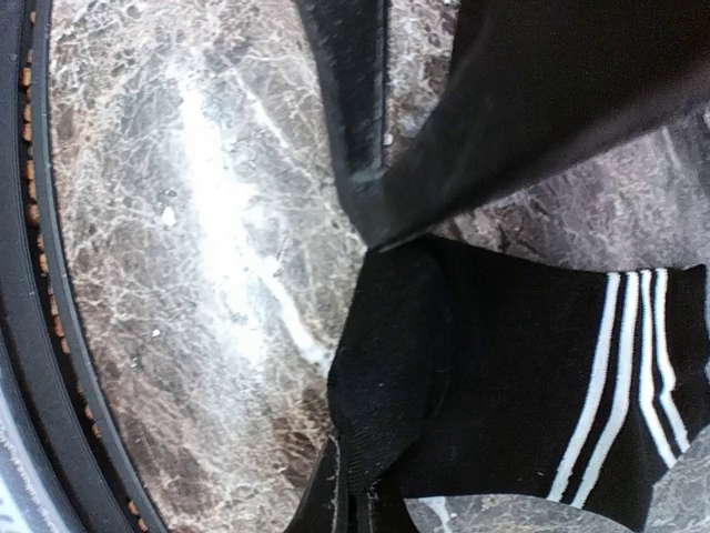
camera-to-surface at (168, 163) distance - 9.2 centimetres
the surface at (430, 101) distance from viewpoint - 8.8 centimetres
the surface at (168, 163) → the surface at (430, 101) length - 7.1 centimetres
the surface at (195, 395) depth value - 10.0 centimetres
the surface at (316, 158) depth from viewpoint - 9.1 centimetres
